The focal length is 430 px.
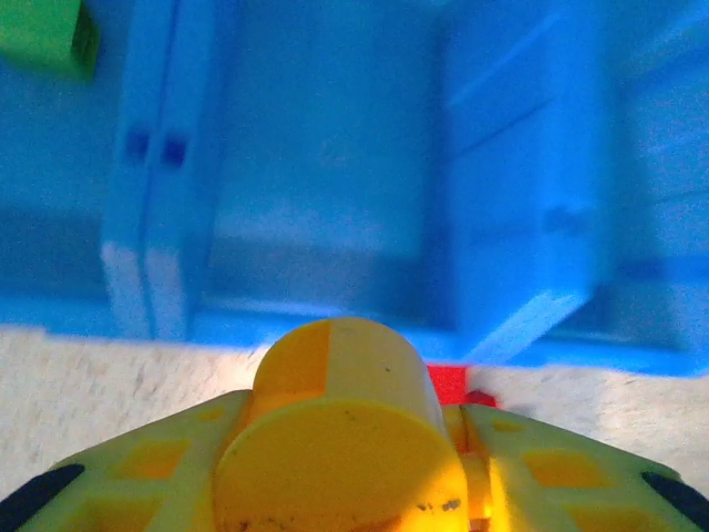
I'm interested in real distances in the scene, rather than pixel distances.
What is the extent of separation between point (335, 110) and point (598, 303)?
227mm

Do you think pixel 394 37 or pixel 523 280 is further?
pixel 394 37

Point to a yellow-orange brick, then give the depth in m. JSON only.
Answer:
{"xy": [332, 432], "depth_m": 0.061}

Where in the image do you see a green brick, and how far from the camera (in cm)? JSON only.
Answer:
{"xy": [42, 31], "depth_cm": 19.4}

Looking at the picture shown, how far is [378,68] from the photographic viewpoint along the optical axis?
26.9 centimetres

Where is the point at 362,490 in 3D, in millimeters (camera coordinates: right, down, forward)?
(1, 32, 62)

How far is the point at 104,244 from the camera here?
126 millimetres

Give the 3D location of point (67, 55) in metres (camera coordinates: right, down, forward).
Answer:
(-0.137, -0.100, 0.204)

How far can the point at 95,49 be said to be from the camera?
0.224 meters

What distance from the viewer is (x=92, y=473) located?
6.2cm

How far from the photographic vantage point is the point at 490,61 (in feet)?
0.723

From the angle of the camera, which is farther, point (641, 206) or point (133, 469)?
point (641, 206)

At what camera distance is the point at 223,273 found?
0.777 feet

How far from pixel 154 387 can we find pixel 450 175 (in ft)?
0.654

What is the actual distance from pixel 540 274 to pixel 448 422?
107mm

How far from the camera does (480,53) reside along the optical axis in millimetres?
230

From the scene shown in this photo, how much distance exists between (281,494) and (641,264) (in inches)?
12.13

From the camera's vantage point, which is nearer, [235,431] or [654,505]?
[654,505]

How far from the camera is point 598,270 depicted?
308mm
